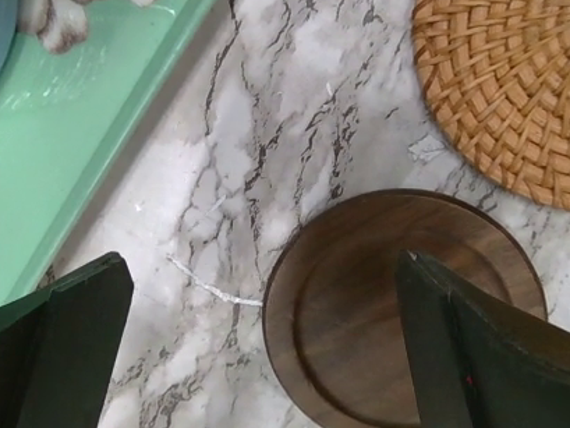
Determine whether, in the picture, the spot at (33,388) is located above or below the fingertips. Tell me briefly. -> In the picture, the spot at (33,388) is below the fingertips.
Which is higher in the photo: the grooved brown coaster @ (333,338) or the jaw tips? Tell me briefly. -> In the photo, the jaw tips appear higher than the grooved brown coaster @ (333,338).
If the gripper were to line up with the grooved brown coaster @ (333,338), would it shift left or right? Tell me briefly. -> The grooved brown coaster @ (333,338) lies to the gripper's right.
